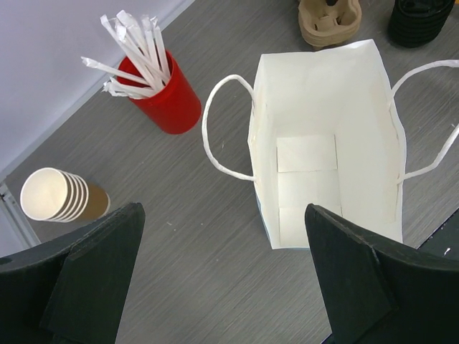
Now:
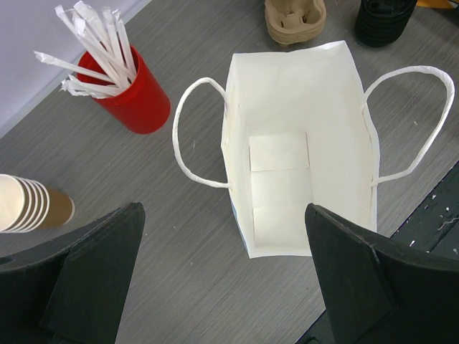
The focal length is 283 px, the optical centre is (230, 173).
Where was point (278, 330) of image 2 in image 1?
[301, 331]
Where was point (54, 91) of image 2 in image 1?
[97, 92]
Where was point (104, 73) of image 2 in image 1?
[141, 76]
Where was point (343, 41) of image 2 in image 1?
[371, 40]
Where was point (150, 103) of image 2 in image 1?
[183, 104]
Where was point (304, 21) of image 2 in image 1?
[338, 23]
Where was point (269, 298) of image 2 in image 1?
[293, 298]
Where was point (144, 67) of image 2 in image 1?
[178, 70]
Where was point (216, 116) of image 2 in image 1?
[245, 117]
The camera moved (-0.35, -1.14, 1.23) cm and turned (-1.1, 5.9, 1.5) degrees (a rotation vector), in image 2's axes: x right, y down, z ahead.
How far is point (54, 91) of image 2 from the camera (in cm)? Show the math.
Match in image 1: (97, 92)
Lens distortion: small
Without the rotation = (97, 92) rotated by (1.1, -5.9, -1.5) degrees = (56, 85)
Shift in y = 85 - 91 = -6 px, too small to triangulate
Depth ~ 61.5 cm
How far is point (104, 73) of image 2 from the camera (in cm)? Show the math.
Match in image 1: (141, 76)
Lens distortion: small
Without the rotation = (141, 76) rotated by (1.1, -5.9, -1.5) degrees = (104, 69)
Shift in y = 69 - 73 = -4 px, too small to triangulate
Depth ~ 48.2 cm
